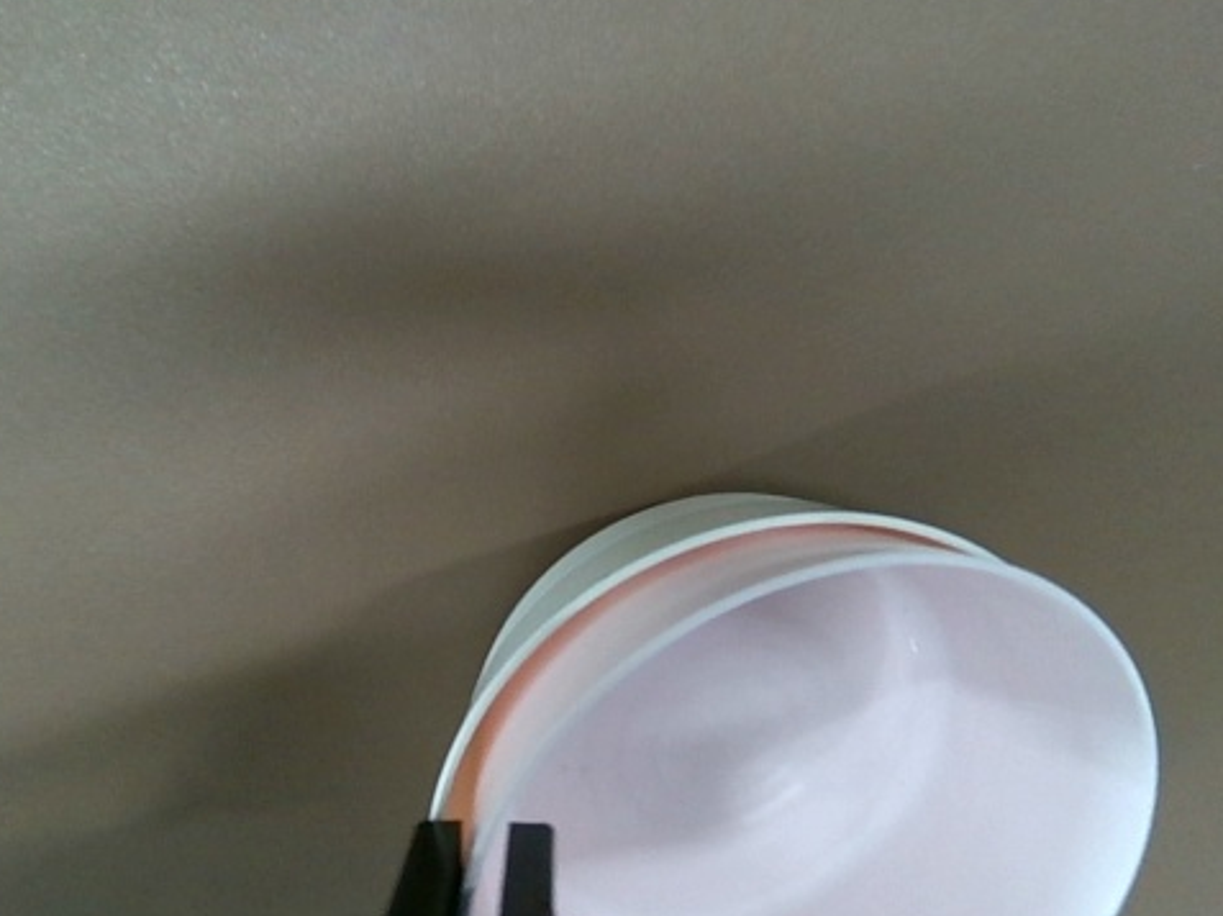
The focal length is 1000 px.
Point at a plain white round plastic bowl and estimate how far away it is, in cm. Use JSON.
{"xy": [824, 745], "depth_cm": 21.3}
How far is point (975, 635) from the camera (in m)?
0.191
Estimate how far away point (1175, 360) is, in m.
0.208
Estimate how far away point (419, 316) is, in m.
0.177
